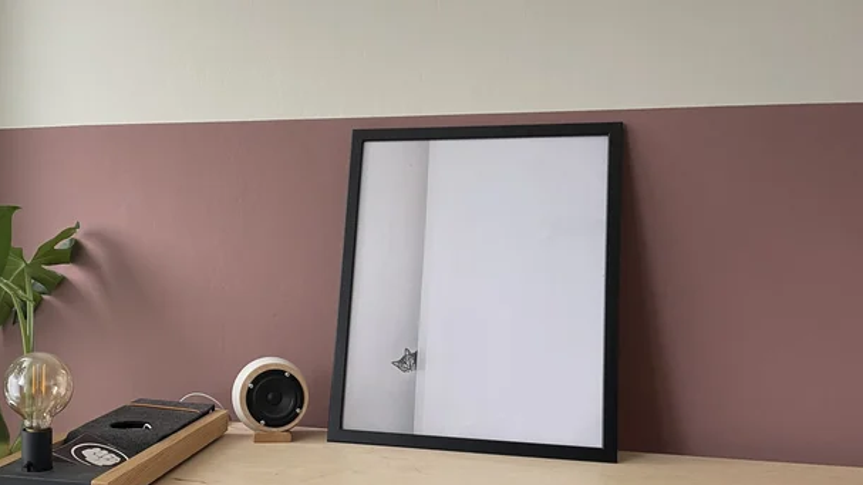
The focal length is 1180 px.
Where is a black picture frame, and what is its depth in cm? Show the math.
Pixel: (609, 296)
Opposite edges: (472, 450), (509, 125)
Span in pixels = √((509 - 472)² + (450 - 125)²) = 327 px
True span ≈ 52.3 cm
Depth = focal length × true span / span in pixels = 1180 × 52.3 / 327 = 188.7 cm
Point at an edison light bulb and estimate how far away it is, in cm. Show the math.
Pixel: (37, 403)
Opposite edges: (36, 470), (39, 353)
Span in pixels = √((39 - 36)² + (470 - 353)²) = 117 px
True span ≈ 16.2 cm
Depth = focal length × true span / span in pixels = 1180 × 16.2 / 117 = 163.4 cm
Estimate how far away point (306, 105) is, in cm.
205.7
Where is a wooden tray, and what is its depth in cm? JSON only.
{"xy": [132, 467], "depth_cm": 164.5}
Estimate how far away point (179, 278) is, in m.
2.15
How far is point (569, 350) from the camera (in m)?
1.88
